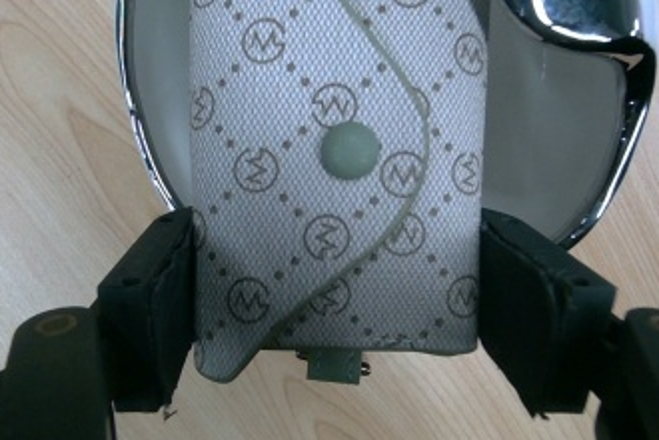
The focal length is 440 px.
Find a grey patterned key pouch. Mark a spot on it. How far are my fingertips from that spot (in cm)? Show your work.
Where the fingertips would meet: at (331, 233), depth ≈ 11.2 cm
Grey patterned key pouch: at (336, 87), depth ≈ 7.9 cm
Forward = object depth − fingertip depth = 7.9 − 11.2 = -3.3 cm
Right of the fingertips ≈ -0.2 cm
Down from the fingertips ≈ -2.9 cm
Straight-line distance = √(forward² + right² + down²) = √((-3.3)² + (-0.2)² + (-2.9)²) = 4.4 cm
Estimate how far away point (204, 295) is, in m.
0.086
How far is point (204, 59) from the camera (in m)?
0.081
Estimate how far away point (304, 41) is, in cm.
7.9
